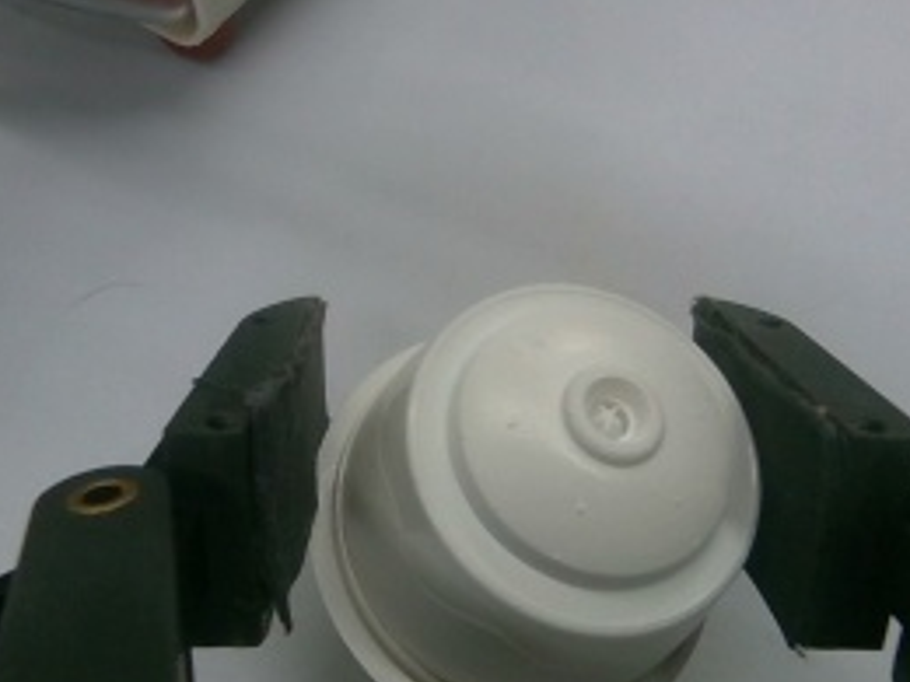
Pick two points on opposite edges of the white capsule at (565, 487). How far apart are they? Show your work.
Actual span ≈ 4.9 cm
Endpoints: (345, 634), (724, 382)
Span in the image = sqrt((724 - 345)^2 + (634 - 382)^2) = 455 px
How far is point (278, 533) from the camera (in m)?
0.08
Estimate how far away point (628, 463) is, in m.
0.07
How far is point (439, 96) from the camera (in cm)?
17.2
